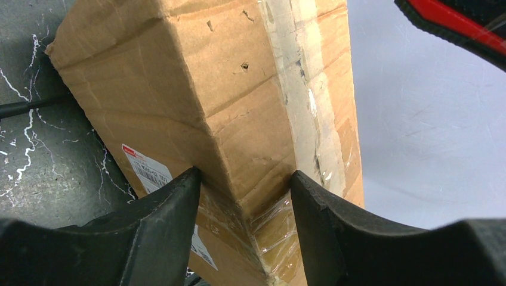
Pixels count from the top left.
**Question:** In a list sorted by decreasing x-coordinate, would an object exactly at the image centre come after or before the white label located at (151, 171)?
**Answer:** Before.

**Question:** In image terms, which way, right or left, should the gripper shift to go from the red-and-black utility knife located at (466, 22) over to the white label located at (151, 171)?
**Answer:** Left.

**Question:** Suppose a lens blur is added that grows stronger with distance from the camera. Which of the white label located at (151, 171) or the red-and-black utility knife located at (466, 22) would be less blurred?
**Answer:** The red-and-black utility knife.

**Question:** If the red-and-black utility knife located at (466, 22) were pushed directly toward the centre of the photo, which way would it move in the image, right or left?
**Answer:** Left.

